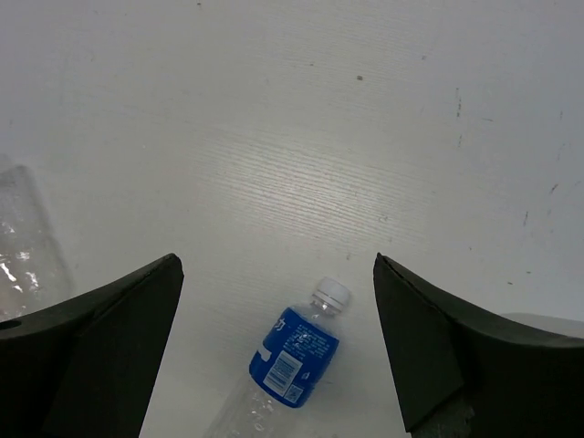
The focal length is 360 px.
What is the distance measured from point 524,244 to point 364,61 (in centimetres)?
25.6

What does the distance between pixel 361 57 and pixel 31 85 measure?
385mm

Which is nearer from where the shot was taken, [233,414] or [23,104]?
[233,414]

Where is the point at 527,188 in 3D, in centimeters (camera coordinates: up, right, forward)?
(3.8, 24.5, 36.8)

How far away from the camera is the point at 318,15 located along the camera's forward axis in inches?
15.75

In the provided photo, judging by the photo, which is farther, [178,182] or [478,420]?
[178,182]

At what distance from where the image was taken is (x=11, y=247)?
39.9 centimetres

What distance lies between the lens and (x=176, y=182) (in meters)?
0.393

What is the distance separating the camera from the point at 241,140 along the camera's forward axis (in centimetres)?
39.2

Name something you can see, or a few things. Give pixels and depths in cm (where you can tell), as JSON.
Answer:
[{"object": "blue-label bottle", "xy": [297, 360], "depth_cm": 30.5}, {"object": "clear bottle", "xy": [23, 237]}]

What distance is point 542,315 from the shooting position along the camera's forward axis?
355mm

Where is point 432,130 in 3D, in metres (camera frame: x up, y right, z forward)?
(0.101, 0.150, 0.380)

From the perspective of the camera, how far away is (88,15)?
419 millimetres

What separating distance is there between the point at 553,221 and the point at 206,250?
0.362m

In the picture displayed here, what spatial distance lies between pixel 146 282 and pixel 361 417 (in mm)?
321

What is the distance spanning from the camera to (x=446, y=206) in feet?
1.219

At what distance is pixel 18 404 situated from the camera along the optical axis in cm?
6.4

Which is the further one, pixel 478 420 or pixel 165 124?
pixel 165 124
